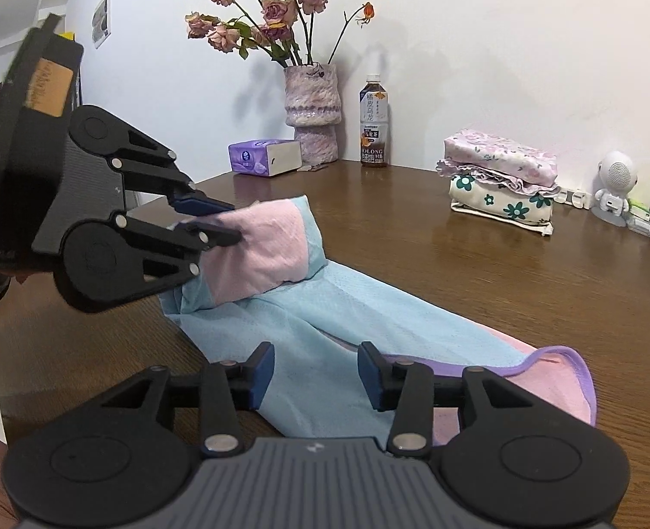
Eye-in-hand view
**Question:** What distance separates the tea bottle at x=374, y=122 from the purple tissue box at x=263, y=156 (cm)? Number only.
**Answer:** 24.4

**Question:** What distance separates the surface at x=486, y=265 from the brown wooden table at x=489, y=260 (cm)? Number only.
**Answer:** 1.4

**Question:** What distance separates the surface at x=276, y=86 from the surface at x=342, y=481 (cm)? Number only.
**Answer:** 95.6

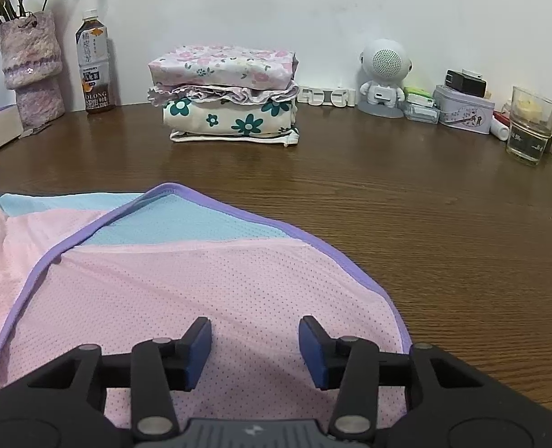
**Question:** What distance separates the tea bottle at x=93, y=69 from the robot-shaped speaker at x=382, y=75 (cm)? Number only.
**Answer:** 50.8

**Question:** What distance separates the brown wooden table at x=414, y=221 from the surface at x=149, y=280 (cm)? Number only.
**Answer:** 20.4

**Question:** What distance separates the surface at x=59, y=125 from the surface at x=314, y=63 (cm)? Number only.
**Answer:** 48.1

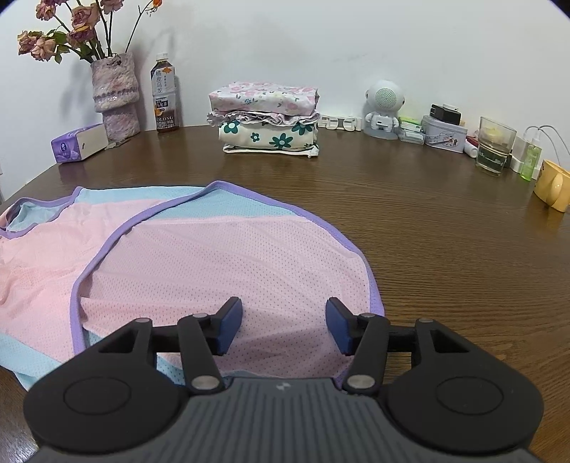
**Question:** What distance separates the surface at x=220, y=58 from the robot-shaped speaker at x=385, y=107 (cm)? Number only.
**Answer:** 40.5

**Question:** What distance separates the surface at x=84, y=102 from the surface at x=472, y=159 (cm)? Number only.
**Answer:** 113.5

**Question:** What distance separates the surface at x=307, y=178 from the surface at x=366, y=116 (cm)? Number only.
**Answer:** 32.4

